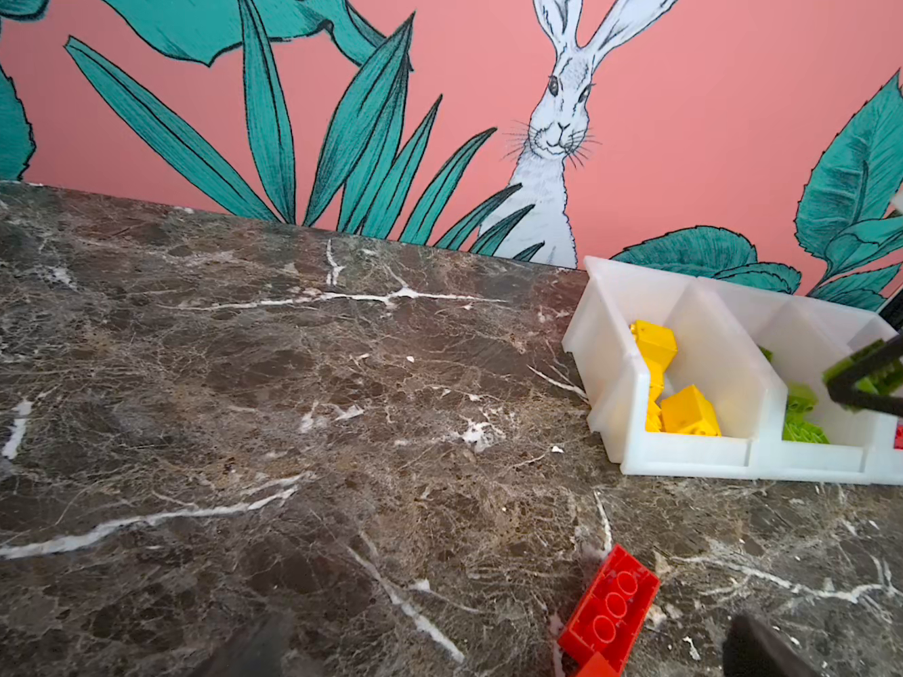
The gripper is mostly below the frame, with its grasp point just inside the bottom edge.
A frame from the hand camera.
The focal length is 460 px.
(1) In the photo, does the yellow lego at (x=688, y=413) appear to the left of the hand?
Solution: no
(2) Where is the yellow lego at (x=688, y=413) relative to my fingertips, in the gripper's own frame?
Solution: 6.0 in right / 3.8 in down / 9.9 in forward
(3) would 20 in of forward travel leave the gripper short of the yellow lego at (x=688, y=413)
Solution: no
